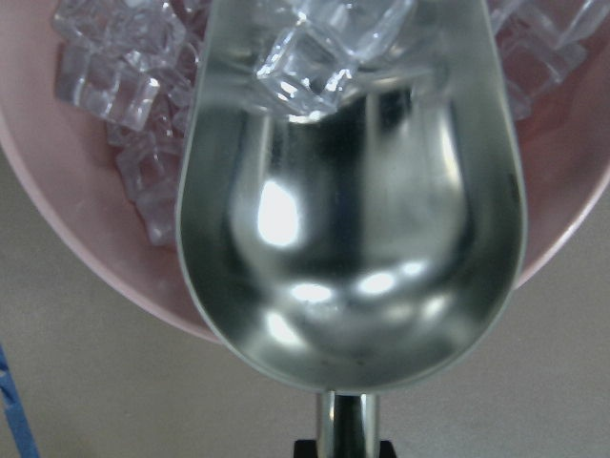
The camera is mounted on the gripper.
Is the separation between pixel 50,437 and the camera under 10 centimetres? no
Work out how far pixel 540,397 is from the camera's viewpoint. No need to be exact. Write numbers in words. twenty-eight centimetres
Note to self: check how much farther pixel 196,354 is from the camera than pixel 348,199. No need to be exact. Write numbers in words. ten centimetres
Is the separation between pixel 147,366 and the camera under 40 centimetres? yes
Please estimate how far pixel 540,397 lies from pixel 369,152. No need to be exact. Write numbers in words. twenty-two centimetres
